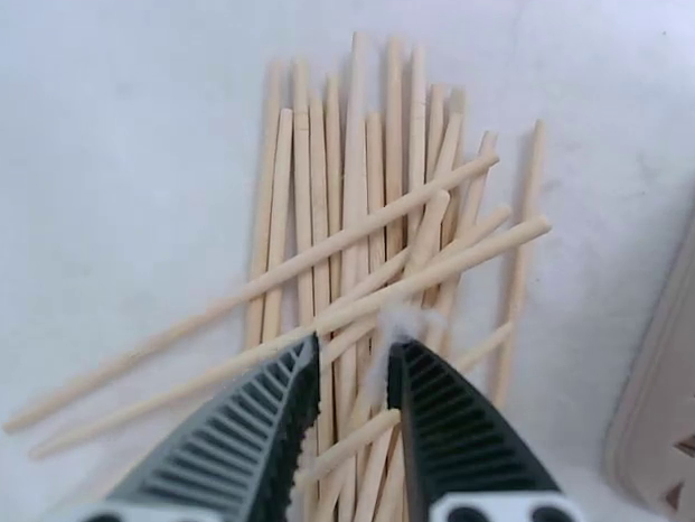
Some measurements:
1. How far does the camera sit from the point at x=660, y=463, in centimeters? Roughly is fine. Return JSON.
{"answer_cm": 14}
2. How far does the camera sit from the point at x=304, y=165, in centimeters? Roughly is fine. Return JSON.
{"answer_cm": 17}
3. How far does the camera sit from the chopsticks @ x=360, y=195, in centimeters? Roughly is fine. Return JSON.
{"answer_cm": 17}
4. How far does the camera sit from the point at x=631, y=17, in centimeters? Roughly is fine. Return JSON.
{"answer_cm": 17}
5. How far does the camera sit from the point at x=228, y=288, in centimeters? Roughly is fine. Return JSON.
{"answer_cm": 18}
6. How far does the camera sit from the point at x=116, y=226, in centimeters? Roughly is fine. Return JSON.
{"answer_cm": 18}
